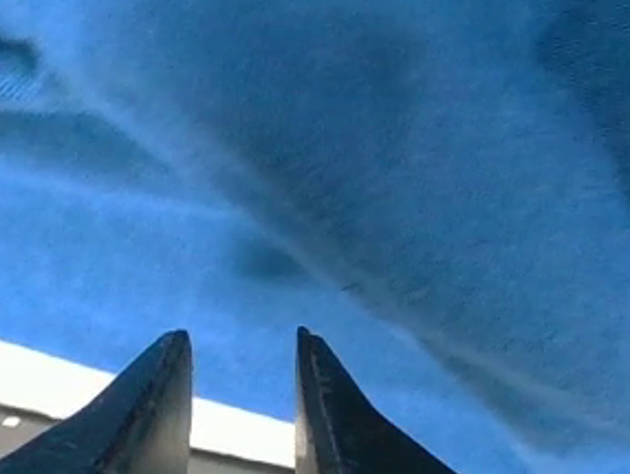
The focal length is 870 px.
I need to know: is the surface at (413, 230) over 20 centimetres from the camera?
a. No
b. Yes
a
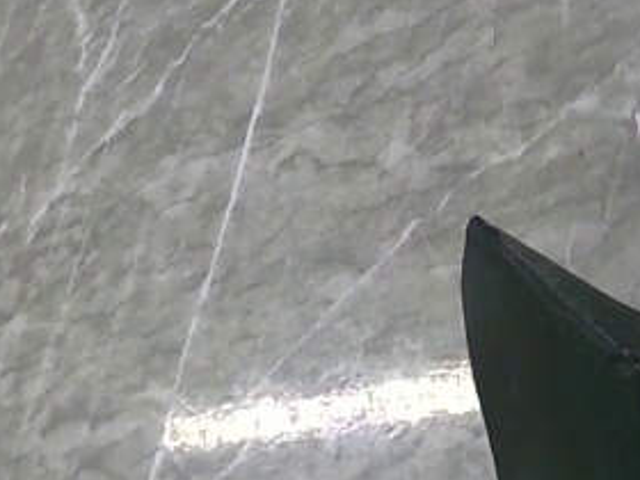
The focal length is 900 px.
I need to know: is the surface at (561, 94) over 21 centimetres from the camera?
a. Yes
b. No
a
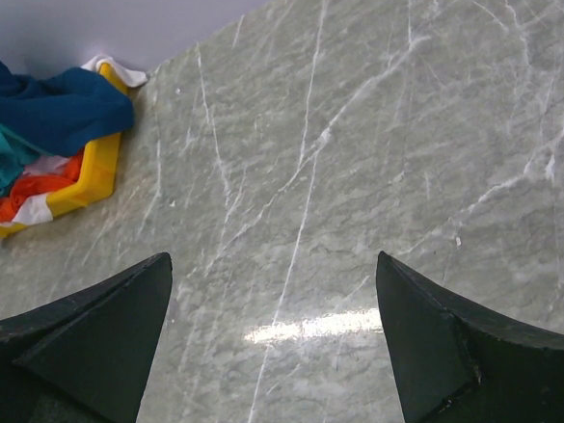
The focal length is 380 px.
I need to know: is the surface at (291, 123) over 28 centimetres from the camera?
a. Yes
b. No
a
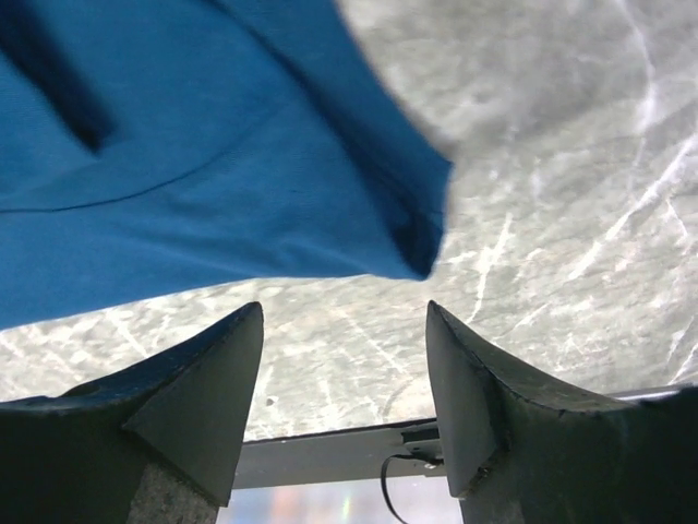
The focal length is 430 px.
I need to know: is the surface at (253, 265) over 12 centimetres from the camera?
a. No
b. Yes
b
